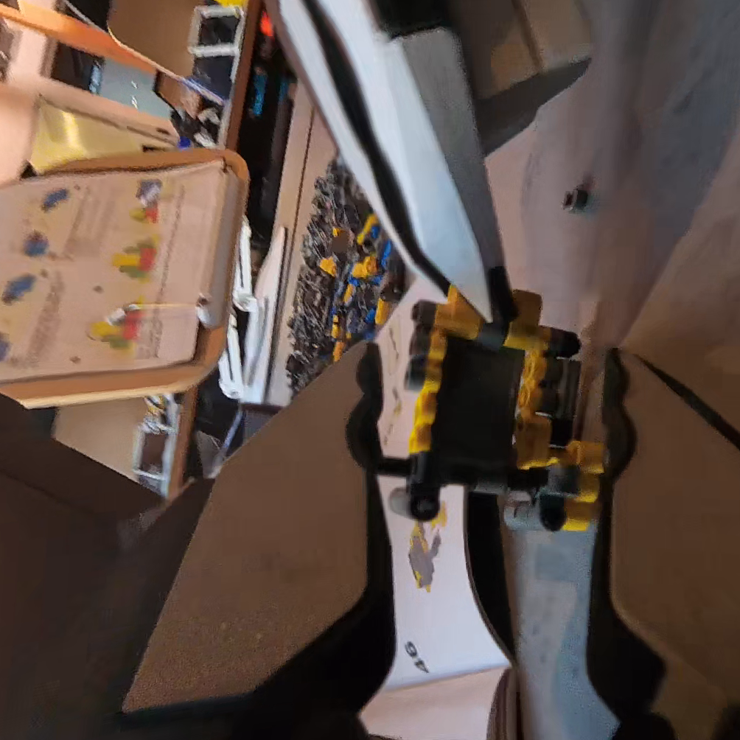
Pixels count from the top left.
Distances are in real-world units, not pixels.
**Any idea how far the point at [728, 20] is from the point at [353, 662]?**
15.7 cm.

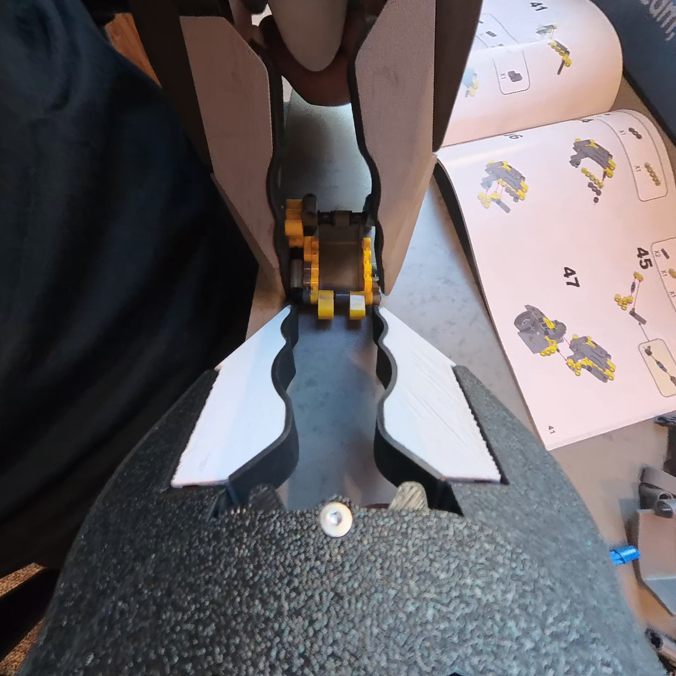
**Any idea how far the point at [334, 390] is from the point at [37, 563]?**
20.5 cm.

